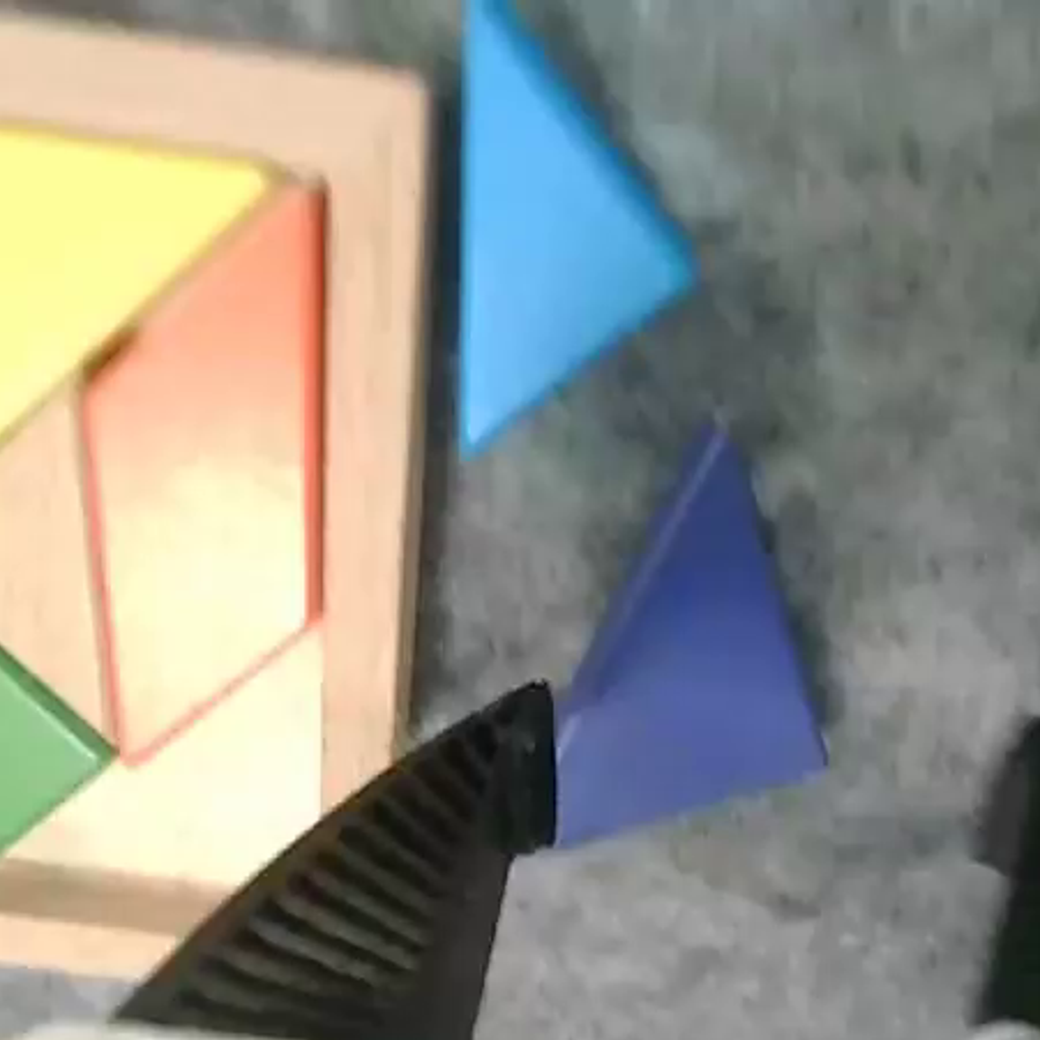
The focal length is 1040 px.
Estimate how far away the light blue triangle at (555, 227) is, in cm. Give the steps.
Real size ≈ 2.2 cm
Edges: (459, 226), (676, 230)
Size in the image = √((676 − 459)² + (230 − 226)²) = 217 px
Depth = focal length × real size / size in the image = 1040 × 2.2 / 217 = 10.5 cm
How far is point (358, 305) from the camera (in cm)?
11.0
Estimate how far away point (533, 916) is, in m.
0.151
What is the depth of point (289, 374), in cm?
11.2
